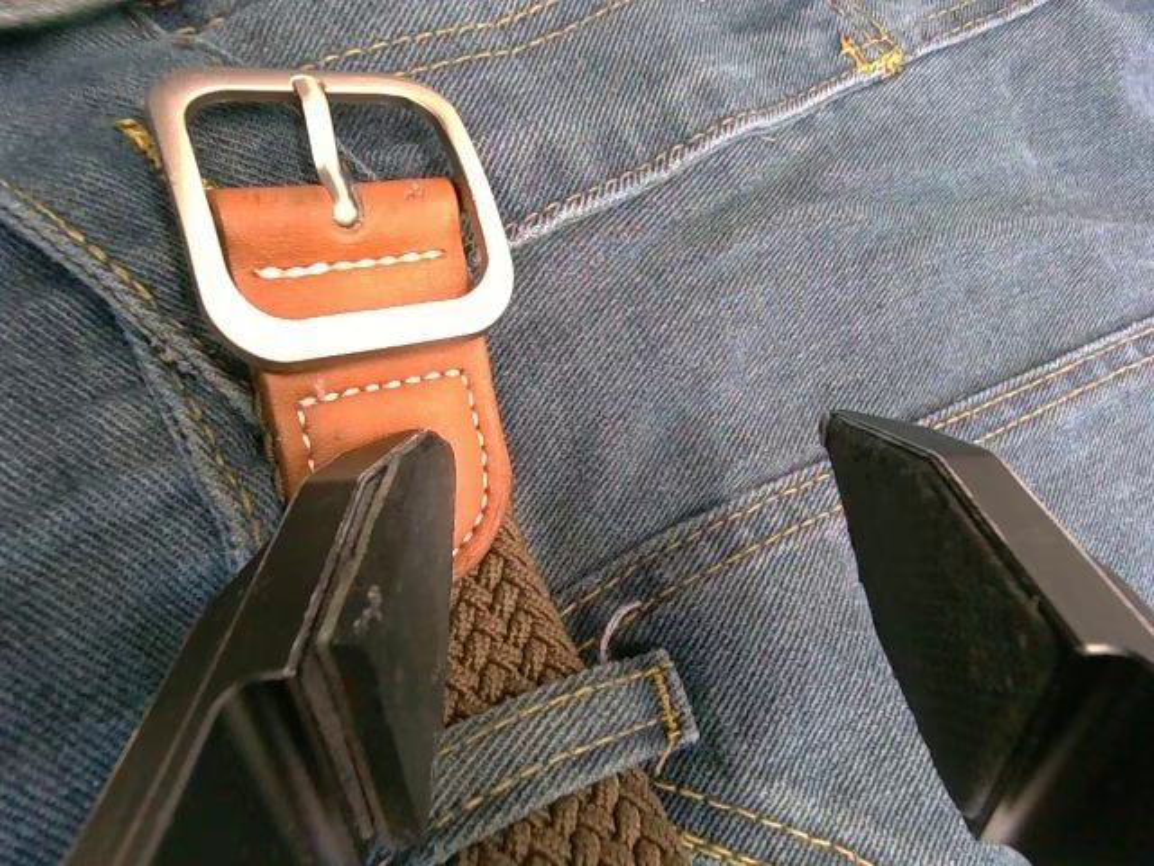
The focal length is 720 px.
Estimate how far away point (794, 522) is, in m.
0.123
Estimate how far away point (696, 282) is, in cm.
13.4
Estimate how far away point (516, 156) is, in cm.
12.6
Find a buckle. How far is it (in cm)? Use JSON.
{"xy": [271, 341], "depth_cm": 9.2}
